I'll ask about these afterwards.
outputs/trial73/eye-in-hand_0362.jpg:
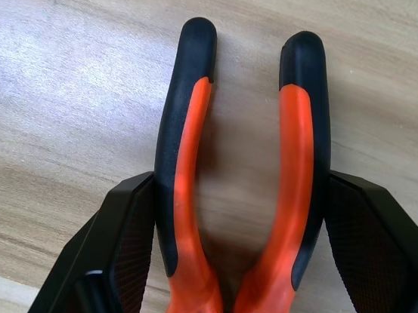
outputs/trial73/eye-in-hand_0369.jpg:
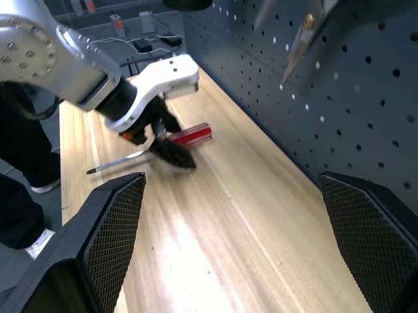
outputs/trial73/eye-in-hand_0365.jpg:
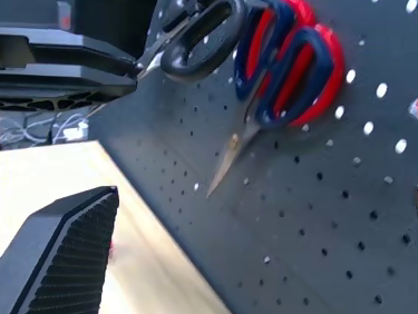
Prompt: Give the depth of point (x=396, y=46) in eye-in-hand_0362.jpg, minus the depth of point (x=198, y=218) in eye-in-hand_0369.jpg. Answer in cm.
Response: -18.1 centimeters

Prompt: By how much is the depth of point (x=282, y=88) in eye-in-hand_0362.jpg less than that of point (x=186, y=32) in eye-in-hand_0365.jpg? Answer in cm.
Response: 13.9 centimeters

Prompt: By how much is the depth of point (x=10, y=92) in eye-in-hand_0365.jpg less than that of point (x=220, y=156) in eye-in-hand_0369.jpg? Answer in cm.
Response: 14.5 centimeters

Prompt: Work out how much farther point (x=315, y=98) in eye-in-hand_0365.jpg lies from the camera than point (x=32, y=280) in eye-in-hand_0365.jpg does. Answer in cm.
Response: around 20.3 centimeters

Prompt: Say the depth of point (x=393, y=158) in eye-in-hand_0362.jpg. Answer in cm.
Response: around 11.1 centimeters

